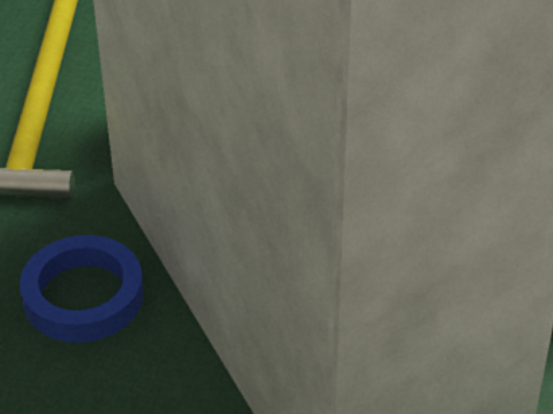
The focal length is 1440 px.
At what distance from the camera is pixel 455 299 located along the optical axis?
3.257ft

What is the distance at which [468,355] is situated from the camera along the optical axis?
41.27 inches

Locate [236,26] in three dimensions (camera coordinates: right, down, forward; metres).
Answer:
(-0.026, -0.117, 0.934)

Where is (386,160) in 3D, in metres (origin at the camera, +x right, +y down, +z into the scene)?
(0.066, -0.028, 0.863)

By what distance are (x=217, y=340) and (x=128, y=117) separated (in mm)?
212

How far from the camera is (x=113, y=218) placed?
1370mm

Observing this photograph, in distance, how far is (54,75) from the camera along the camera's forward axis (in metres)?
1.495

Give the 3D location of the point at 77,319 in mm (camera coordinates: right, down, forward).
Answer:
(-172, 97, 1248)

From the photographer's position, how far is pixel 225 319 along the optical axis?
1191mm

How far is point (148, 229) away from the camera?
133.5cm

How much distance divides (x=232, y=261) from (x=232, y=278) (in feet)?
0.070

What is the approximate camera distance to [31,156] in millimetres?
1405

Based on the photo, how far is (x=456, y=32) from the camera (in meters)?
0.819

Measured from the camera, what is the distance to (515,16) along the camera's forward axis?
833 mm
